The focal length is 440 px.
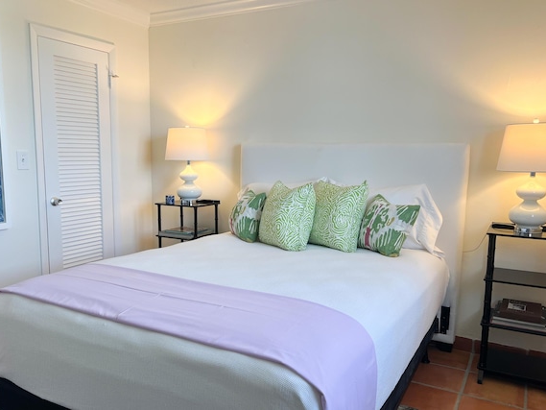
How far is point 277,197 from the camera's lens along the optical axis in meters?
2.75

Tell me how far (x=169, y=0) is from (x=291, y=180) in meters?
1.68

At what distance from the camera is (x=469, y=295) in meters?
2.84

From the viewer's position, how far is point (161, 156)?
3.93 meters

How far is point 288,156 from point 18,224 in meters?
1.90

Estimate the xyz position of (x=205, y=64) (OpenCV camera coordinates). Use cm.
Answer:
(-56, -116, 362)

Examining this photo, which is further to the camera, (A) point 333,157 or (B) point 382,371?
(A) point 333,157

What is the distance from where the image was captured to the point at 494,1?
2.61 meters

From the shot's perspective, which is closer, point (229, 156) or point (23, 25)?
point (23, 25)

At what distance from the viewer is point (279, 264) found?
226 cm

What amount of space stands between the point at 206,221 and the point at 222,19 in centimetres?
165

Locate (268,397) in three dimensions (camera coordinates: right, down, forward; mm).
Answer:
(-13, 517, 1183)

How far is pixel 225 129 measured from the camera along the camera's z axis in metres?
3.59

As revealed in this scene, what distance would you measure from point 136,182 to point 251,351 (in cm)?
290

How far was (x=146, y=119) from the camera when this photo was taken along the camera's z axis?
12.8ft

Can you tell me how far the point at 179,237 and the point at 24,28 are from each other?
1.78m

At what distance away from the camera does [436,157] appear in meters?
2.77

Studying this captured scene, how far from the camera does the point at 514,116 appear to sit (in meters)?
2.62

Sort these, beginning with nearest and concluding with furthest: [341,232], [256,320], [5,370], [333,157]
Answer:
[256,320]
[5,370]
[341,232]
[333,157]

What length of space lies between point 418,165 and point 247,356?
1991mm

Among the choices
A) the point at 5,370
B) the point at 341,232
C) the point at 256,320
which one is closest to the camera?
the point at 256,320

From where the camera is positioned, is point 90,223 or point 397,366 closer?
point 397,366

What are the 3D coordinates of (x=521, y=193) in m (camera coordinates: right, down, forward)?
(1.38, -0.06, 2.46)
